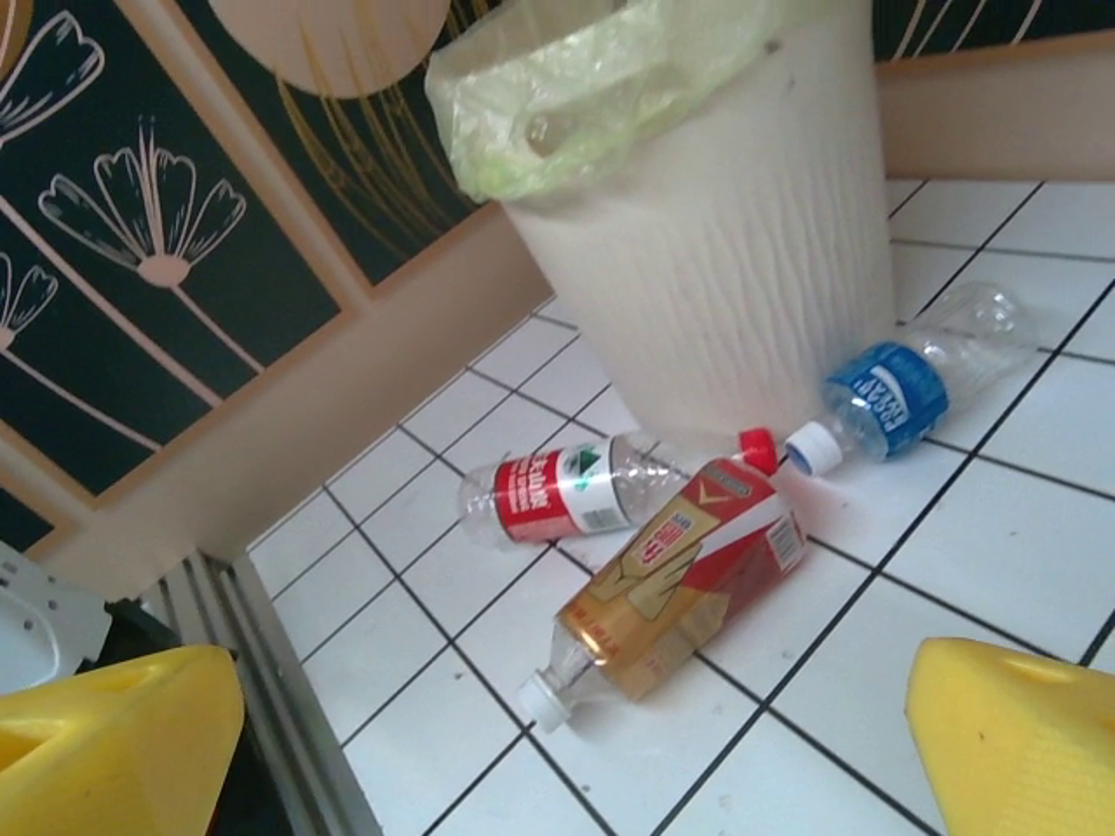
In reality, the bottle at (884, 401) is 5.7 centimetres wide.
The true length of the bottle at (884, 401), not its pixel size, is 16.5 centimetres.
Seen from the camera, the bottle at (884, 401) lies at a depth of 40.0 centimetres.
